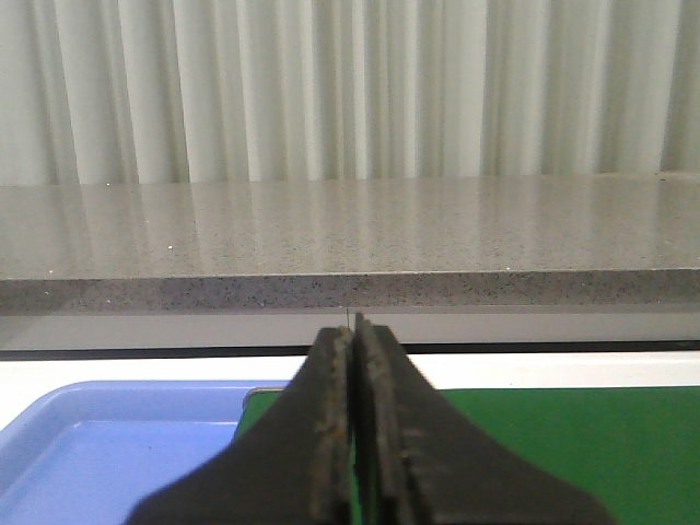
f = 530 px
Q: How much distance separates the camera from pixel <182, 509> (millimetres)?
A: about 57 mm
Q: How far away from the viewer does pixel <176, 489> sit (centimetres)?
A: about 6.2 cm
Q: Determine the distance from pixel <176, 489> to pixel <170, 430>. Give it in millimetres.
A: about 455 mm
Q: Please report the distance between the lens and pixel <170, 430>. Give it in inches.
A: about 18.6 in
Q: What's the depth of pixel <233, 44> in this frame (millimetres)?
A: about 1051 mm
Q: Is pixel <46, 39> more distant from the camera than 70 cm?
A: yep
